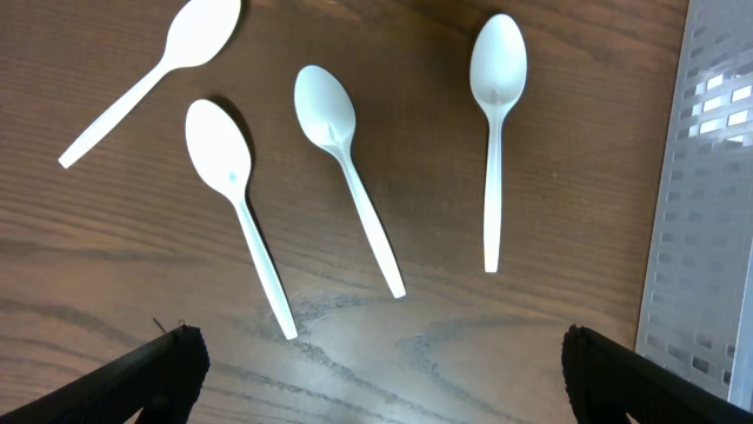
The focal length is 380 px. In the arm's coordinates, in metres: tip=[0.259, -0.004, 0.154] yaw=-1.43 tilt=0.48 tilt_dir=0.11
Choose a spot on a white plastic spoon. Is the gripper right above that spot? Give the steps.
White plastic spoon: at (218, 148)
Spot straight below the gripper: (374, 267)
Offset right in the image: about -0.104 m
Offset up in the image: about 0.078 m
Image right, in the arm's axes = (cos(yaw), sin(yaw)) = (cos(-1.43), sin(-1.43)) = (0.140, -0.990)
Image up, in the arm's axes = (-sin(yaw), cos(yaw)) = (0.990, 0.140)
Move = offset right * image right + offset up * image up = -0.104 * (0.140, -0.990) + 0.078 * (0.990, 0.140) = (0.063, 0.114) m
New position = tip + move = (0.259, -0.004) + (0.063, 0.114) = (0.322, 0.110) m
Length of the move = sqrt(0.063^2 + 0.114^2) = 0.130 m
Lined up (within 0.02 m)? 0.130 >= 0.02, so no
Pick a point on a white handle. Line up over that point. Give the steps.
White handle: at (262, 260)
Spot straight below the gripper: (374, 267)
Offset right in the image: about -0.076 m
Offset up in the image: about 0.004 m
Image right, in the arm's axes = (cos(yaw), sin(yaw)) = (cos(-1.43), sin(-1.43)) = (0.140, -0.990)
Image up, in the arm's axes = (-sin(yaw), cos(yaw)) = (0.990, 0.140)
Move = offset right * image right + offset up * image up = -0.076 * (0.140, -0.990) + 0.004 * (0.990, 0.140) = (-0.007, 0.076) m
New position = tip + move = (0.259, -0.004) + (-0.007, 0.076) = (0.252, 0.072) m
Length of the move = sqrt((-0.007)^2 + 0.076^2) = 0.076 m
Lined up already (within 0.02 m)? 0.076 >= 0.02, so no
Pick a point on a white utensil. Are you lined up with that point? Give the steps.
White utensil: at (325, 112)
Spot straight below the gripper: (374, 267)
Offset right in the image: about -0.034 m
Offset up in the image: about 0.104 m
Image right, in the arm's axes = (cos(yaw), sin(yaw)) = (cos(-1.43), sin(-1.43)) = (0.140, -0.990)
Image up, in the arm's axes = (-sin(yaw), cos(yaw)) = (0.990, 0.140)
Move = offset right * image right + offset up * image up = -0.034 * (0.140, -0.990) + 0.104 * (0.990, 0.140) = (0.098, 0.048) m
New position = tip + move = (0.259, -0.004) + (0.098, 0.048) = (0.357, 0.044) m
Length of the move = sqrt(0.098^2 + 0.048^2) = 0.109 m
Lined up (within 0.02 m)? 0.109 >= 0.02, so no
